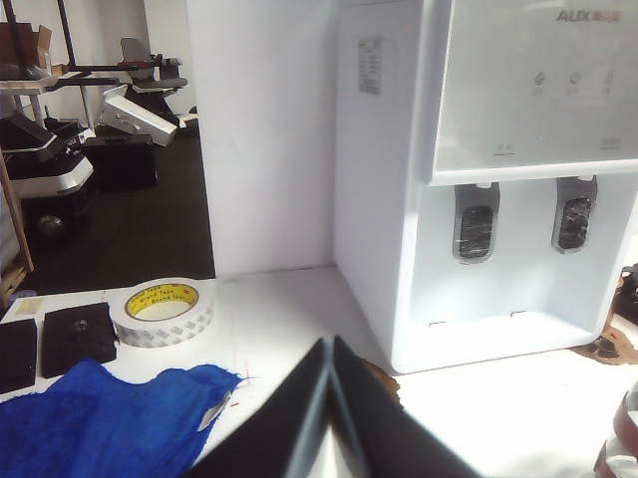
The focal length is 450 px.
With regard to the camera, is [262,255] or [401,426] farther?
[262,255]

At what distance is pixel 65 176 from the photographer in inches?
98.05

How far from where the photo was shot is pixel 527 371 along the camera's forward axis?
0.471 metres

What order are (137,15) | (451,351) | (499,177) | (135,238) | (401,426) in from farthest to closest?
(137,15) > (135,238) > (451,351) > (499,177) > (401,426)

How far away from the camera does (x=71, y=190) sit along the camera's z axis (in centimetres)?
252.3

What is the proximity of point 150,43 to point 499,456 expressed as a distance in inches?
177.10

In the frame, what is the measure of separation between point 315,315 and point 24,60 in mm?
2731

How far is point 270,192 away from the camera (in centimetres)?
60.5

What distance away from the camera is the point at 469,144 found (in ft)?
1.189

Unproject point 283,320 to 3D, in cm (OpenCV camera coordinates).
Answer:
(-5.3, 9.7, 55.0)

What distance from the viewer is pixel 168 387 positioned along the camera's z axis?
1.333ft

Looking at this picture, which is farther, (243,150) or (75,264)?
(75,264)

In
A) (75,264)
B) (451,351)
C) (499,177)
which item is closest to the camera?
(499,177)

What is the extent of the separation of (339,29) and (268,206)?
0.776ft

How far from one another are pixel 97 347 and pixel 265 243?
24.5 centimetres

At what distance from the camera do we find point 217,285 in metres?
0.624

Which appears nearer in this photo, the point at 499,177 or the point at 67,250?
the point at 499,177

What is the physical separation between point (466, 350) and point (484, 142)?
22.2 centimetres

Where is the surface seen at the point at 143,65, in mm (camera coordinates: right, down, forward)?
(-1628, -1549, 4021)

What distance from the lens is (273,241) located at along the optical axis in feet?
2.097

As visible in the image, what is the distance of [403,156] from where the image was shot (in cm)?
37.4

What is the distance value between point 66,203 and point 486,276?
8.579ft

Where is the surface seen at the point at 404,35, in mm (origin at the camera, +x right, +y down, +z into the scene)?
(60, -160, 354)
